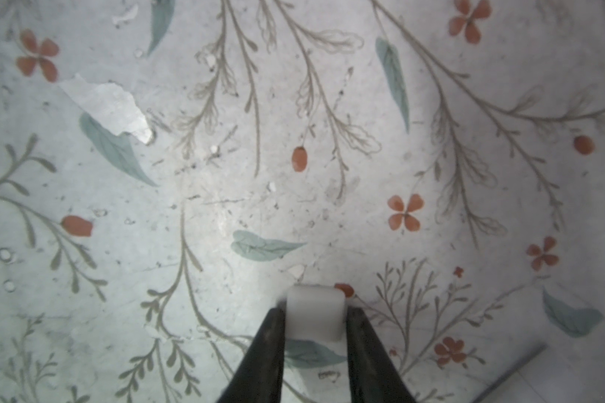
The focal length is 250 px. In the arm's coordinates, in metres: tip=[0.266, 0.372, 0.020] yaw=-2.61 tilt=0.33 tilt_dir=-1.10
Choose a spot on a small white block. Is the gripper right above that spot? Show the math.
Small white block: pixel (314, 304)
Where the gripper would land: (317, 324)
Gap right in the picture ≈ -0.001 m
Gap up in the picture ≈ 0.009 m
Picture right, in the arm's axes = (cos(yaw), sin(yaw)) = (cos(-2.61), sin(-2.61)) = (-0.862, -0.507)
Picture up, in the arm's axes = (-sin(yaw), cos(yaw)) = (0.507, -0.862)
Move = gap right · picture right + gap up · picture up = -0.001 · (-0.862, -0.507) + 0.009 · (0.507, -0.862) = (0.005, -0.007) m
New position = tip + move = (0.266, 0.372) + (0.005, -0.007) = (0.271, 0.365) m
Distance to move = √(0.005² + (-0.007)²) = 0.009 m
Lined up (within 0.02 m)? 0.009 < 0.02, so yes
